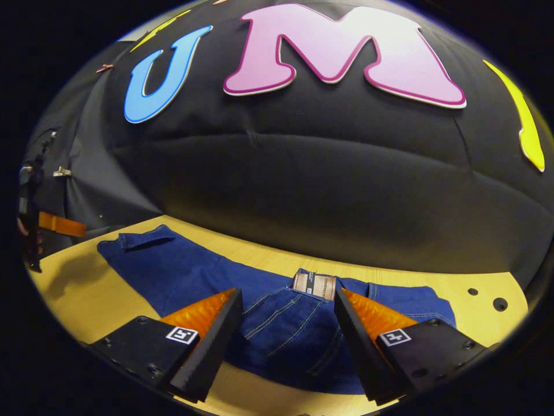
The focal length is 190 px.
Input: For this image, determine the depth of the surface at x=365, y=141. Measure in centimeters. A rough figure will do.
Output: 21 cm
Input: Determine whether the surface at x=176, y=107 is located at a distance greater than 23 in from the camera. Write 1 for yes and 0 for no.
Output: 0
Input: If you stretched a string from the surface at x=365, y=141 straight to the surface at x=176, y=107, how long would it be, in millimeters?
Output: 360 mm
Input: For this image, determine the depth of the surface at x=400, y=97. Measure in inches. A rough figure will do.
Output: 6 in
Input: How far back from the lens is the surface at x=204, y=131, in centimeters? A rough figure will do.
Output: 30 cm
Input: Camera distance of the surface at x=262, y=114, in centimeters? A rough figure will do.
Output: 24 cm
